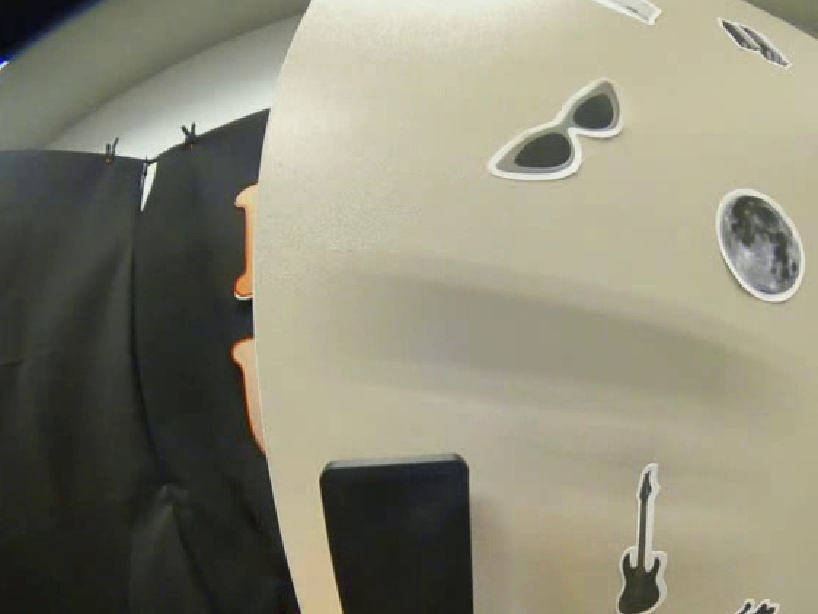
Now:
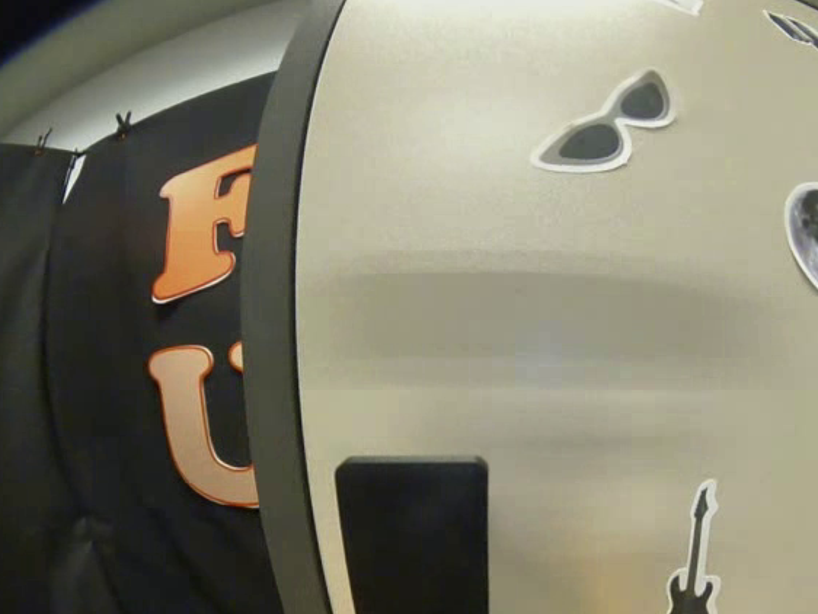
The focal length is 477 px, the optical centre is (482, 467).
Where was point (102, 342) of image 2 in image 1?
[187, 331]
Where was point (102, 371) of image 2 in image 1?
[187, 356]
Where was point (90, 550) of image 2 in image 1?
[166, 516]
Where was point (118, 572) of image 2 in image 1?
[191, 537]
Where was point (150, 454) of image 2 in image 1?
[230, 429]
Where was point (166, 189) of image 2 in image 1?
[241, 199]
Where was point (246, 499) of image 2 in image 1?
hidden
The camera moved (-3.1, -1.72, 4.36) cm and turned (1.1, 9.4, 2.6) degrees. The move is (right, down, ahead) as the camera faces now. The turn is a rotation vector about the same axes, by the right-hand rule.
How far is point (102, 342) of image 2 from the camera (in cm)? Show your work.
Same point in image 1: (187, 331)
Lens distortion: too large to triangulate
Depth: about 57.4 cm
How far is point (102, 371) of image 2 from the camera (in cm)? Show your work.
Same point in image 1: (187, 356)
Lens distortion: too large to triangulate
Depth: about 58.6 cm
